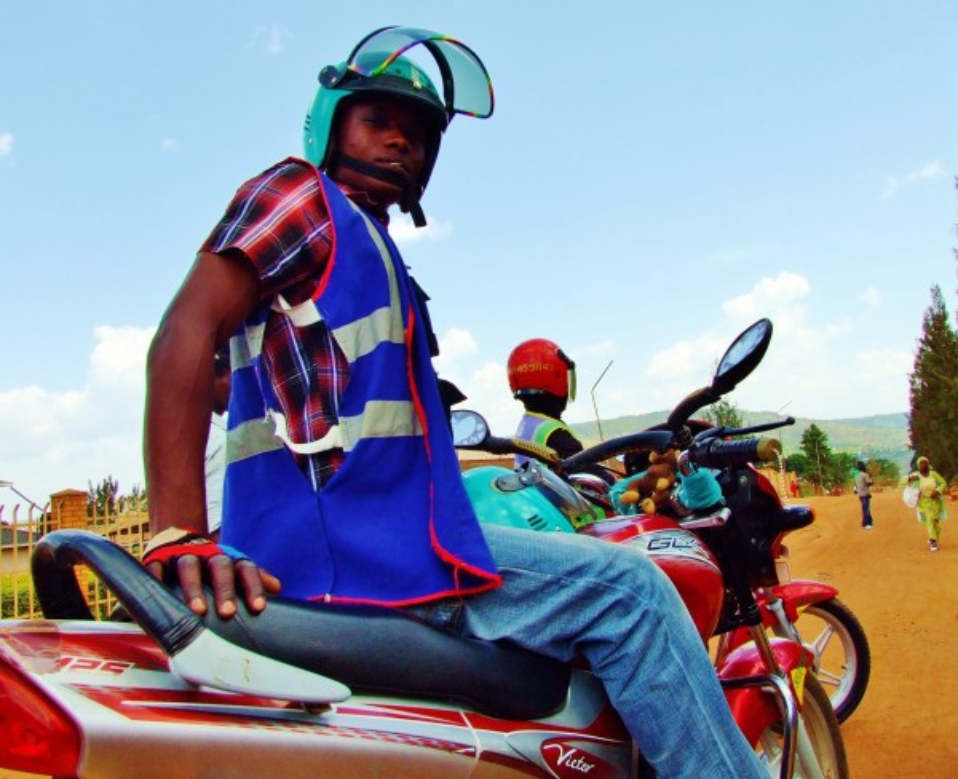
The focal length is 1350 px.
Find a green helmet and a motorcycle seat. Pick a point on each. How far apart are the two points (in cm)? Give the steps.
Green helmet: at (404, 83), depth: about 234.2 cm
Motorcycle seat: at (399, 655), depth: about 202.0 cm
Gap in the image plane: about 93.1 cm
Depth gap = 234.2 - 202.0 = 32.2 cm
Distance = sqrt(gap in the image plane^2 + depth gap^2) = sqrt(93.1^2 + 32.2^2) = 98.5 cm
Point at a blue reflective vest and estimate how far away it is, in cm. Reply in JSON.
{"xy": [379, 436], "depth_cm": 211.0}
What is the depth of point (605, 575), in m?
2.140
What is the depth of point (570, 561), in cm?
214.8
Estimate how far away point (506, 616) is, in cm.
214.0
